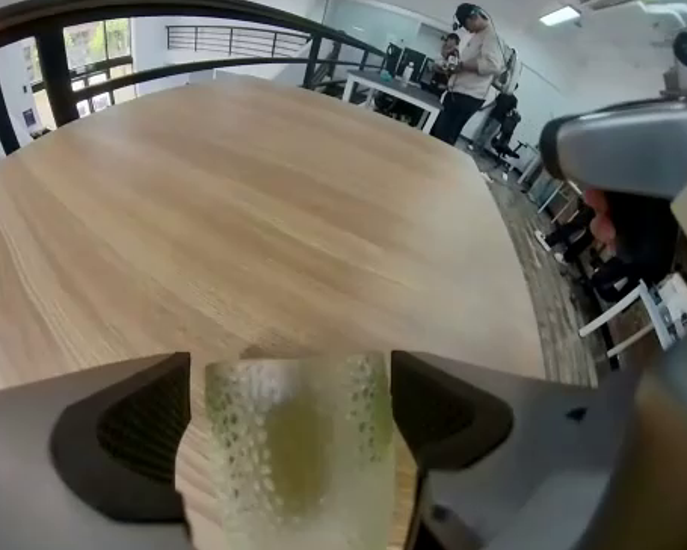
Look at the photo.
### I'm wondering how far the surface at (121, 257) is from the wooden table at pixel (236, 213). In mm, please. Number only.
105

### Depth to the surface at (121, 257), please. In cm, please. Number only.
12.0

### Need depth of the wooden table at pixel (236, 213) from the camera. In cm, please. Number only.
18.6

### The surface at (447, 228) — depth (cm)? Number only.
29.6

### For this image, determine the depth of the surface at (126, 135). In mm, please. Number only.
194

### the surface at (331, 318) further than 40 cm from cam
no

